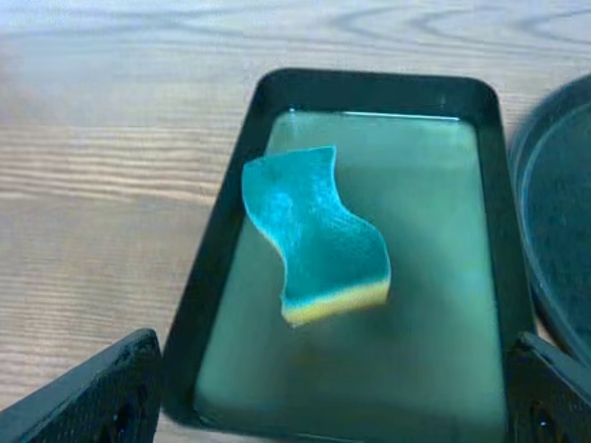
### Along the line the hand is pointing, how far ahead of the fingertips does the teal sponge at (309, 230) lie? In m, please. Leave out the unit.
0.167

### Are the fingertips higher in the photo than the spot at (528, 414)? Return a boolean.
True

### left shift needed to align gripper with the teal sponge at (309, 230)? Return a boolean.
True

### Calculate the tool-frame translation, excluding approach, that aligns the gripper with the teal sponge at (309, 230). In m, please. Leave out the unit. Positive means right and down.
[-0.015, 0.066]

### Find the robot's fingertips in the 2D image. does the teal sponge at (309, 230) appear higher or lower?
Higher

